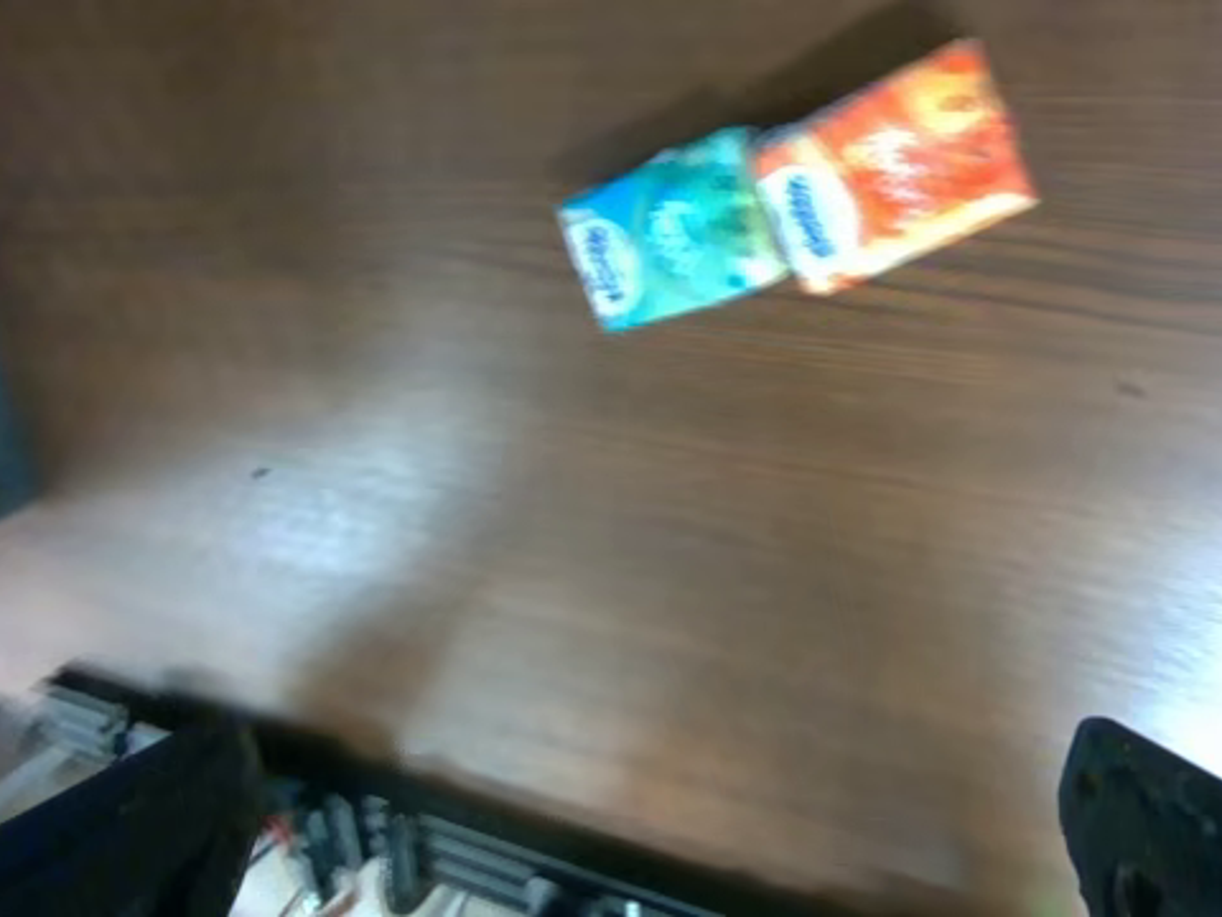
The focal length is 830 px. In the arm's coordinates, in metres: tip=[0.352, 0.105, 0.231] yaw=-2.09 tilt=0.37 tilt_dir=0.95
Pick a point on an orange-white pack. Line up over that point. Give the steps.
Orange-white pack: at (894, 174)
Where the gripper would land: (901, 316)
Offset right in the picture ~ -0.004 m
Offset up in the picture ~ 0.052 m
Picture right, in the arm's axes = (cos(yaw), sin(yaw)) = (cos(-2.09), sin(-2.09)) = (-0.496, -0.868)
Picture up, in the arm's axes = (-sin(yaw), cos(yaw)) = (0.868, -0.496)
Move = offset right * picture right + offset up * picture up = -0.004 * (-0.496, -0.868) + 0.052 * (0.868, -0.496) = (0.047, -0.022) m
Goal = tip + move = (0.352, 0.105) + (0.047, -0.022) = (0.399, 0.083) m
Distance to move = sqrt(0.047**2 + (-0.022)**2) = 0.052 m
Lined up before moving (within 0.02 m)? 0.052 >= 0.02, so no
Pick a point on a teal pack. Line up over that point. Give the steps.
Teal pack: at (668, 230)
Where the gripper would land: (901, 316)
Offset right in the picture ~ -0.081 m
Offset up in the picture ~ 0.030 m
Picture right, in the arm's axes = (cos(yaw), sin(yaw)) = (cos(-2.09), sin(-2.09)) = (-0.496, -0.868)
Picture up, in the arm's axes = (-sin(yaw), cos(yaw)) = (0.868, -0.496)
Move = offset right * picture right + offset up * picture up = -0.081 * (-0.496, -0.868) + 0.030 * (0.868, -0.496) = (0.066, 0.055) m
Goal = tip + move = (0.352, 0.105) + (0.066, 0.055) = (0.418, 0.160) m
Distance to move = sqrt(0.066**2 + 0.055**2) = 0.086 m
Lined up before moving (within 0.02 m)? 0.086 >= 0.02, so no
